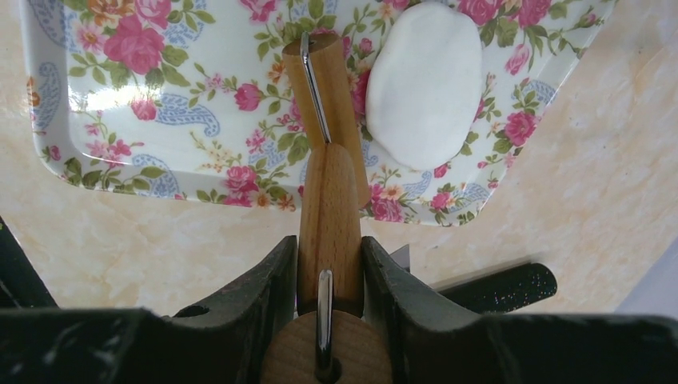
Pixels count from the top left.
The front-to-back separation from point <56, 20> back to point <520, 288> is 0.219 m.
The vector from point <651, 270> to point <75, 52> has a length of 0.718 m.
The distance from the camera to point <651, 270> is 0.517 m.
Point <75, 52> has a depth from the camera of 0.159 m.
Point <134, 143> has a depth from the camera of 0.190 m.
Between point <592, 255> and point <524, 126>, the one that comes first in depth is point <524, 126>.
